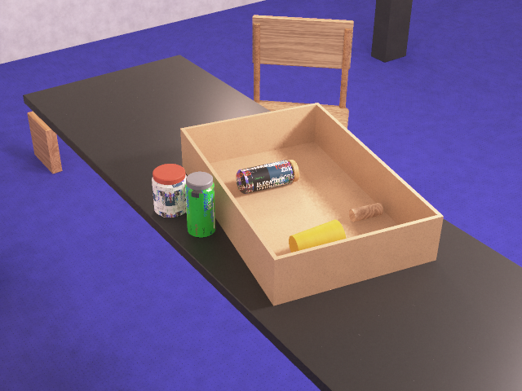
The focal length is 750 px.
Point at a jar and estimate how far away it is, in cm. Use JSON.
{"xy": [169, 191], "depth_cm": 176.8}
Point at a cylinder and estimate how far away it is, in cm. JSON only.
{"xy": [365, 212], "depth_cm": 179.5}
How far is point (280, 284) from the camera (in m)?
1.531
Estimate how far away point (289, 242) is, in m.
1.673
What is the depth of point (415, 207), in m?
1.703
